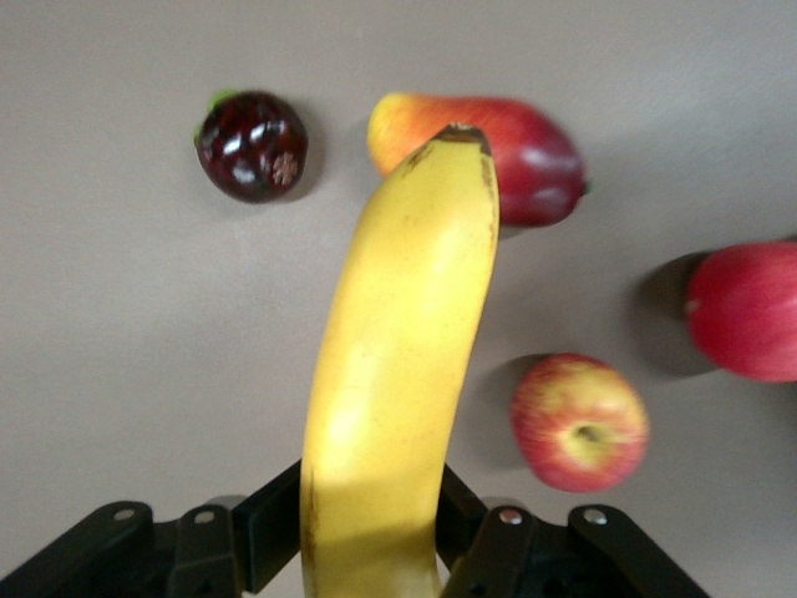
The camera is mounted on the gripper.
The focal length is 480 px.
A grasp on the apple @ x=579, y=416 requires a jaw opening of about 0.072 meters.
